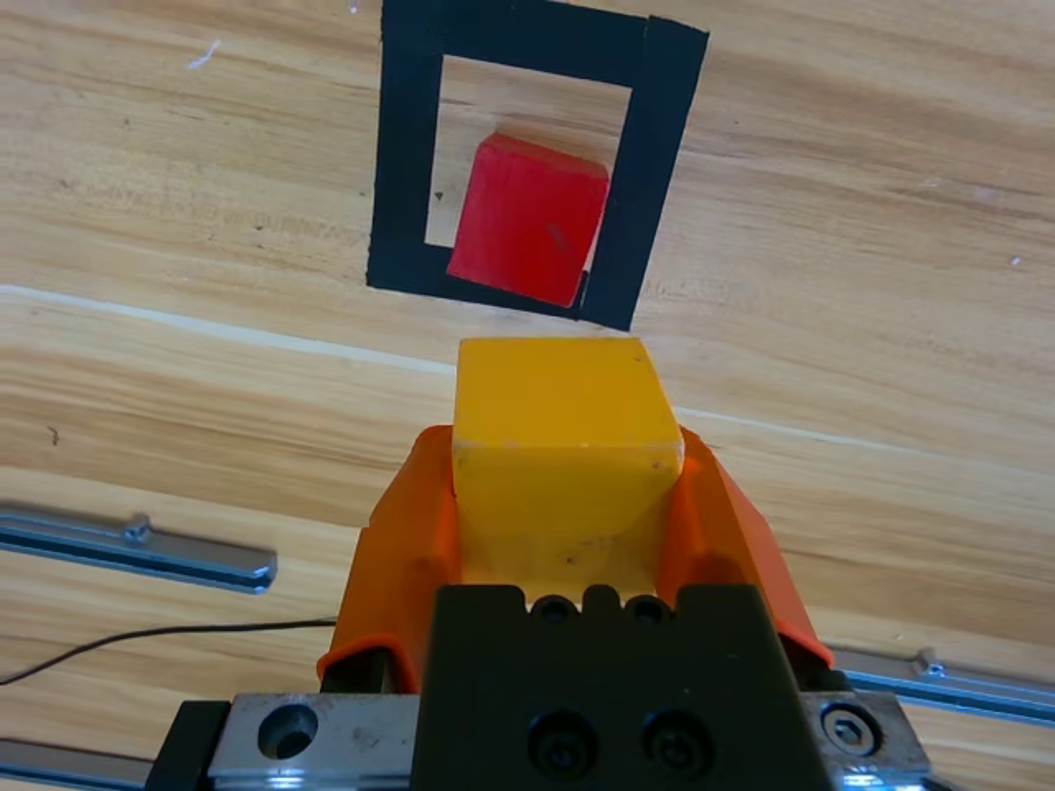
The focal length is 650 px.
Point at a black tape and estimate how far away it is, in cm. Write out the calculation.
Location: (653, 56)
Edge pixels: (379, 129), (670, 179)
Apparent size = √((670 − 379)² + (179 − 129)²) = 295 px
Real size ≈ 10.1 cm
Distance from the camera = focal length × real size ÷ apparent size = 650 × 10.1 ÷ 295 = 22.3 cm
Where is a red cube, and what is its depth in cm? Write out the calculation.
Location: (533, 210)
Edge pixels: (464, 201), (593, 237)
Apparent size = √((593 − 464)² + (237 − 201)²) = 134 px
Real size ≈ 3.9 cm
Distance from the camera = focal length × real size ÷ apparent size = 650 × 3.9 ÷ 134 = 18.9 cm
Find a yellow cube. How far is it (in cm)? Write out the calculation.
Location: (569, 449)
Edge pixels: (454, 468), (681, 468)
Apparent size = 681 − 454 = 227 px
Real size ≈ 4.1 cm
Distance from the camera = focal length × real size ÷ apparent size = 650 × 4.1 ÷ 227 = 11.7 cm
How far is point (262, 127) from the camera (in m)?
0.221
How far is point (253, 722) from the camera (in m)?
0.077
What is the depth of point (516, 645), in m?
0.075
